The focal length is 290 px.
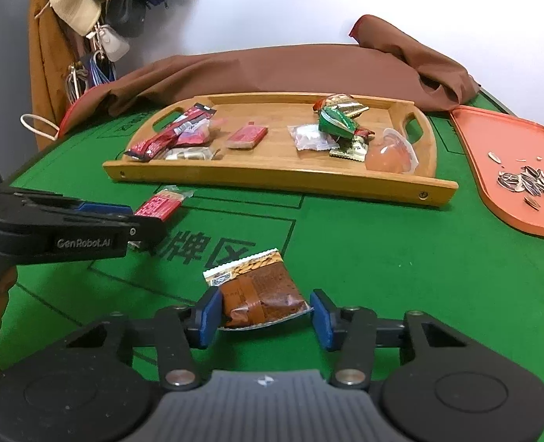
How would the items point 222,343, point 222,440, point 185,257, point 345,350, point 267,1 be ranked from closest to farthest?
point 222,440, point 345,350, point 222,343, point 185,257, point 267,1

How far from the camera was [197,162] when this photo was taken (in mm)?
274

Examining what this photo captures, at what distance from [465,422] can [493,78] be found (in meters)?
1.118

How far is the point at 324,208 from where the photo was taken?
0.249 meters

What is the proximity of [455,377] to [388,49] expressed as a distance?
684 millimetres

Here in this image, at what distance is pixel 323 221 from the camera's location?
23.5 centimetres

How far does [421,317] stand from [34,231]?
15.4 centimetres

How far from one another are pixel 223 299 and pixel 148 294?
86 mm

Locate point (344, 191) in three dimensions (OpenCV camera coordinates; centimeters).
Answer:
(6.4, -2.6, 25.0)

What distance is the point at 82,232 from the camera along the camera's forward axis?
0.118 m

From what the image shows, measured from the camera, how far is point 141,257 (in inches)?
8.64

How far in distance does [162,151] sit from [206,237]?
14.4cm

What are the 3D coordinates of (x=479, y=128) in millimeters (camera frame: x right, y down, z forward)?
(337, -150, 368)

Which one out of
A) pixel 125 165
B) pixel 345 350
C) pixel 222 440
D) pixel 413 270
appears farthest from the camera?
pixel 125 165

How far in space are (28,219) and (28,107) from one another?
1.173m

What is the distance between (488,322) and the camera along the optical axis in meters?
0.144

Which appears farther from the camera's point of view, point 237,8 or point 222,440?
point 237,8

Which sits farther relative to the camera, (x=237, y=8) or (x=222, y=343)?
(x=237, y=8)

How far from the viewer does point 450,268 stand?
0.184m

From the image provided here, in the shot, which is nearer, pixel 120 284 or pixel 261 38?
pixel 120 284

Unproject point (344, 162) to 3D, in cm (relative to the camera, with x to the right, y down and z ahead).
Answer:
(7.4, -5.9, 28.5)

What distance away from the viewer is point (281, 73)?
48.3 centimetres

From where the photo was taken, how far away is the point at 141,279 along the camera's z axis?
20.2 cm
